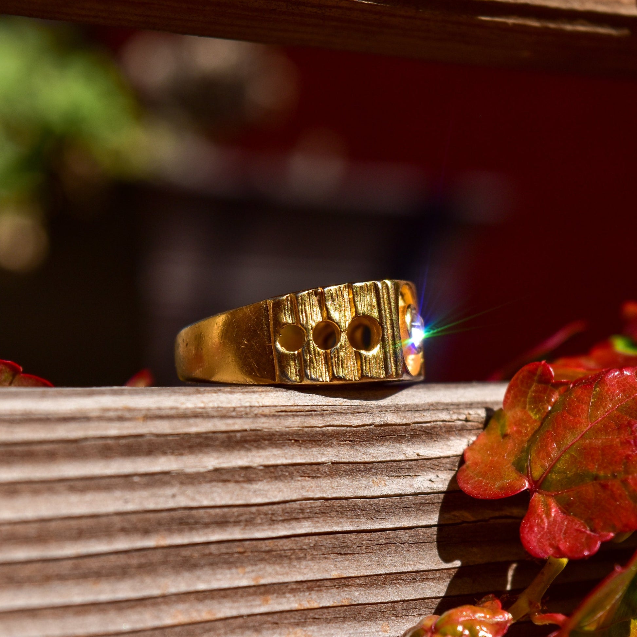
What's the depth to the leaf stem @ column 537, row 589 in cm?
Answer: Roughly 6.3 cm from the viewpoint.
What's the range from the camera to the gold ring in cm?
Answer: About 6.8 cm.
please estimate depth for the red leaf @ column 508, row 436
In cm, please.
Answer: Around 6.7 cm.
